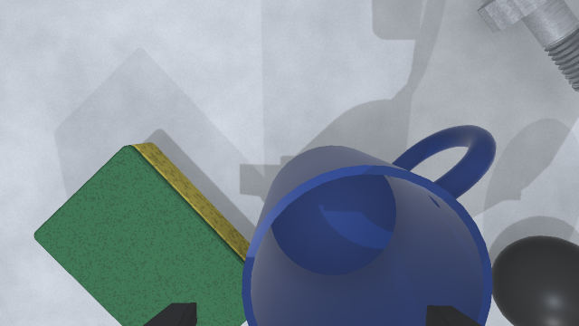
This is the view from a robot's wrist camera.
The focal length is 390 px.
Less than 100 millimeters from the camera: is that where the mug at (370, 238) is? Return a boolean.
false

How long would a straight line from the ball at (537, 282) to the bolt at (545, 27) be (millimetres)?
131 millimeters

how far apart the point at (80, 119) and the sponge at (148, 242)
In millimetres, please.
92 millimeters

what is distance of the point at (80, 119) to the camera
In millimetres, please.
239 millimeters

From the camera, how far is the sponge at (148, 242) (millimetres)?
209 millimeters

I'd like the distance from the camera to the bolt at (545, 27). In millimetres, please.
203 millimeters

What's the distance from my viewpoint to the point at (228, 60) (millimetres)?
235 millimeters

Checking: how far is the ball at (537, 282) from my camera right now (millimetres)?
198 millimeters

